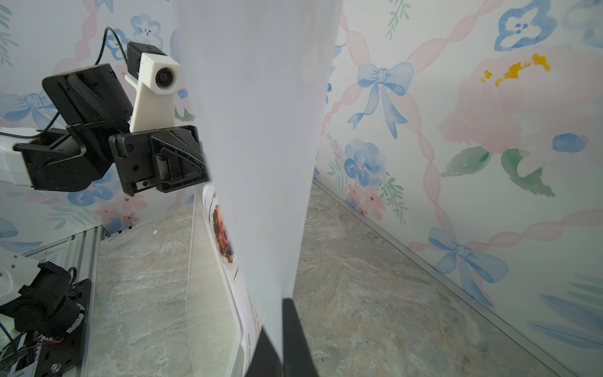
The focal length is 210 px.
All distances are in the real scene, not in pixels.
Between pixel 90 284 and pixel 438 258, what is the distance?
879mm

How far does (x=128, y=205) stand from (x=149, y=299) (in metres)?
0.361

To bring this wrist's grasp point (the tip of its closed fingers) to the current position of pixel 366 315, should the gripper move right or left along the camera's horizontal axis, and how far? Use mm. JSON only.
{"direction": "right", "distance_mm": 169}

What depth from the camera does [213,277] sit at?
1.764 ft

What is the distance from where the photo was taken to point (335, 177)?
759 mm

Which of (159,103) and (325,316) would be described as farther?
(325,316)

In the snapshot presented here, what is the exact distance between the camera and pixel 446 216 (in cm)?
48.3

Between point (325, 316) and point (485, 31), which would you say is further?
point (325, 316)

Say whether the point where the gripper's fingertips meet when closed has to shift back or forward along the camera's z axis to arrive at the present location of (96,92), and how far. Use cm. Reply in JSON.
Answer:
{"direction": "forward", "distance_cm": 14.5}

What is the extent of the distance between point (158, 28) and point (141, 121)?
48.6cm

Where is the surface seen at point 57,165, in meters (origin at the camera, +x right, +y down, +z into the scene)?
(-0.287, -0.027, 0.262)

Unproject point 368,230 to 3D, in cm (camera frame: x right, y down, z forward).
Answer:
(24.0, 11.7, 63.1)

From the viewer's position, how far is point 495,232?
0.413m

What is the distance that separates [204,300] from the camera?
493 mm

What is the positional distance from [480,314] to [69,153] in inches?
30.25

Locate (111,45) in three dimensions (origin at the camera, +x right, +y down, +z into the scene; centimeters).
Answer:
(-43.7, -33.3, 52.1)

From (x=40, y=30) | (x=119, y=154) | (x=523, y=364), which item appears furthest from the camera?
(x=40, y=30)

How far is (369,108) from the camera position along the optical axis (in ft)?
1.822

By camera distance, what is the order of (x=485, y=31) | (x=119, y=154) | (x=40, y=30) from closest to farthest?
(x=119, y=154) < (x=485, y=31) < (x=40, y=30)

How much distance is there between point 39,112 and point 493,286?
1.099 meters

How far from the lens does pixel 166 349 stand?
420 millimetres

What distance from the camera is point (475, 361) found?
38.7 cm

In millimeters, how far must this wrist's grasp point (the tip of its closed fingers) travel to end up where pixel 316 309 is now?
426

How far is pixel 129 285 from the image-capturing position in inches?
20.81

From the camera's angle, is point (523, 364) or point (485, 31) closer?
point (485, 31)

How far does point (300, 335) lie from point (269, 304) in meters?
0.021

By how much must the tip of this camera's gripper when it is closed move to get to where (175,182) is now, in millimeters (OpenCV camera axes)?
(-130, -57, 147)
